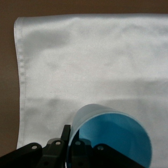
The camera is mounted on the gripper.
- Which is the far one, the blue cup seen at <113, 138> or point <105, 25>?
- point <105, 25>
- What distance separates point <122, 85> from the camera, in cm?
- 26.4 centimeters
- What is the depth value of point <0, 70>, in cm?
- 26.2 centimeters
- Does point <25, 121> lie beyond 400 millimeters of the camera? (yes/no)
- no
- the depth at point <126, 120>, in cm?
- 17.7 centimeters
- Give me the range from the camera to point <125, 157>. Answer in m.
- 0.100 meters
